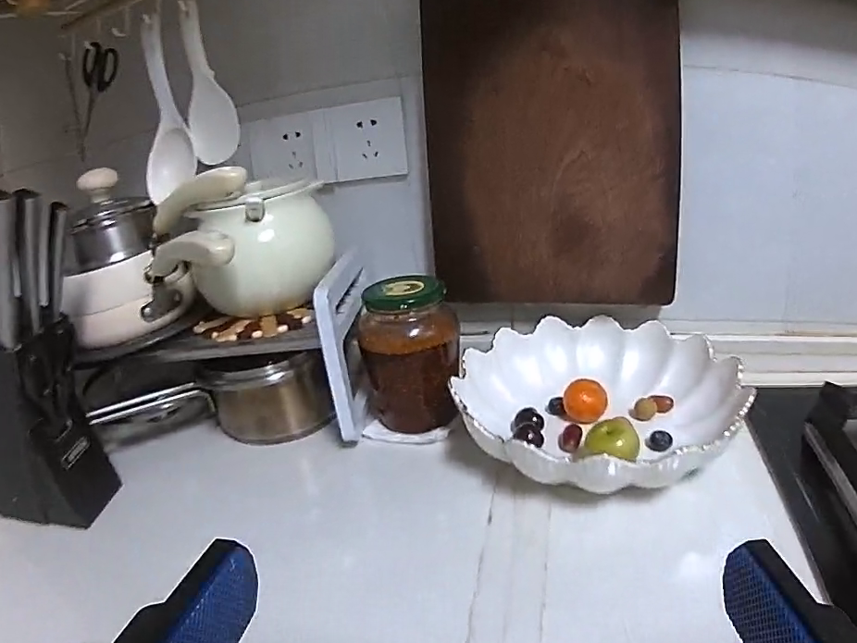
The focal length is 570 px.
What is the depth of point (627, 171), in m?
0.554
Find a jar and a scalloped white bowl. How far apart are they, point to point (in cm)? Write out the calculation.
Jar: pixel (405, 327), depth ~ 53.3 cm
Scalloped white bowl: pixel (524, 368), depth ~ 62.0 cm
Gap across the image ~ 12.3 cm
Depth gap = 62.0 - 53.3 = 8.7 cm
Distance = sqrt(gap across the image**2 + depth gap**2) = sqrt(12.3**2 + 8.7**2) = 15.1 cm
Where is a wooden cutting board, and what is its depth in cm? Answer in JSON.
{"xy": [550, 80], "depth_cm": 52.2}
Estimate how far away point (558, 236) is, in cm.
59.6
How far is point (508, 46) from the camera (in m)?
0.508
